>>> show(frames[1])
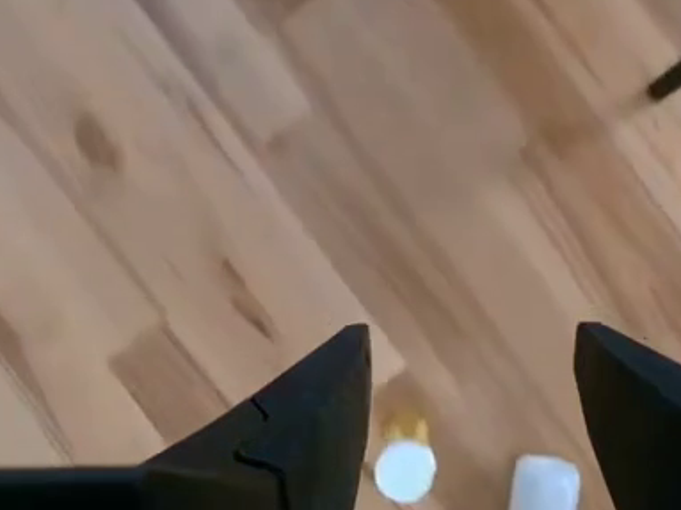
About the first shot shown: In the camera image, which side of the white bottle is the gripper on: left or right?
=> Left.
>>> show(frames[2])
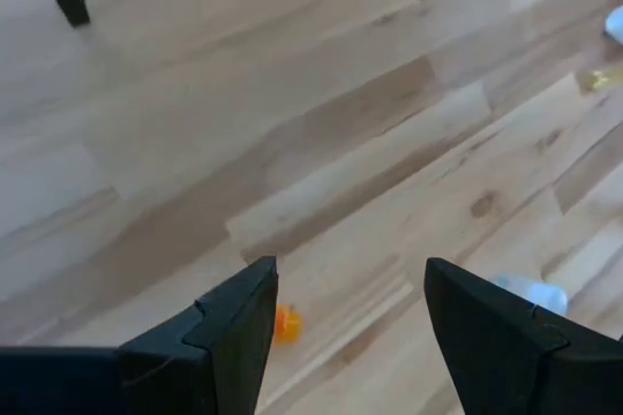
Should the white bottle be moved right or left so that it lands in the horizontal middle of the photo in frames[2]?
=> Left.
